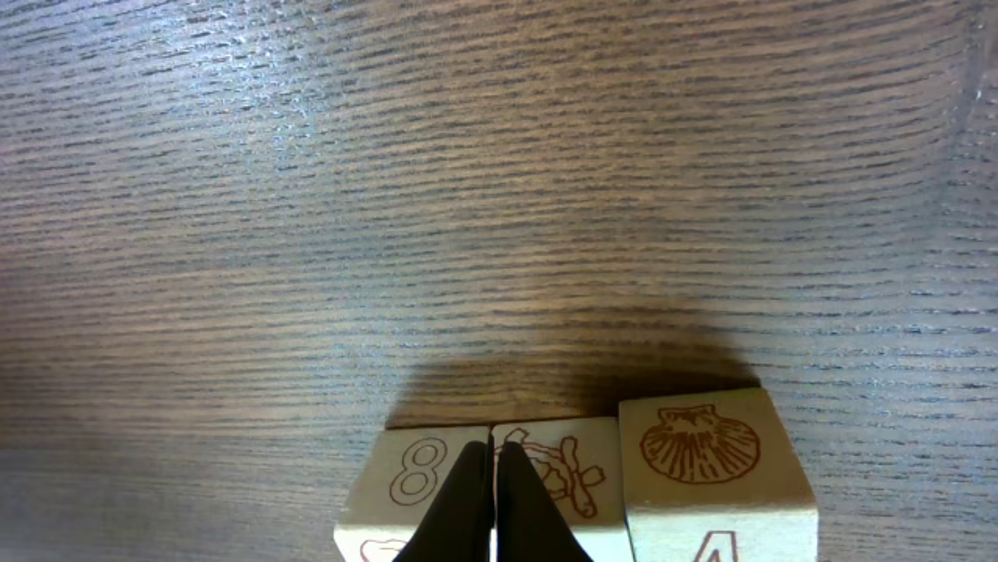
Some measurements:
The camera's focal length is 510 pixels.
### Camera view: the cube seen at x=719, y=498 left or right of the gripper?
right

